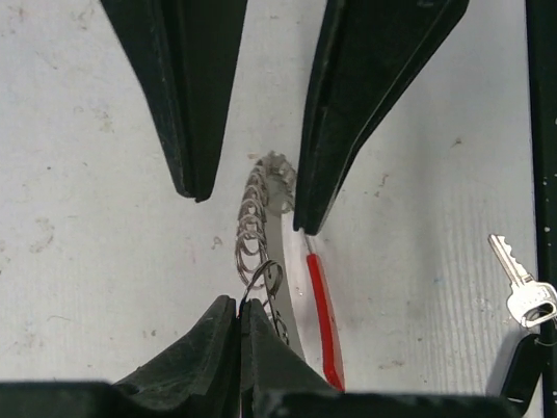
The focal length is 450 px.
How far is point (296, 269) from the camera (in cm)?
26.7
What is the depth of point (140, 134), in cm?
29.0
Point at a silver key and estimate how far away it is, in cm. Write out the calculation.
Location: (532, 302)
Endpoints: (500, 236), (543, 322)
Span in pixels = sqrt((543 - 500)^2 + (322 - 236)^2) = 96 px
Real span ≈ 5.0 cm
Depth = focal length * real span / span in pixels = 450 * 5.0 / 96 = 23.4 cm
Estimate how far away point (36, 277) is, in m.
0.31
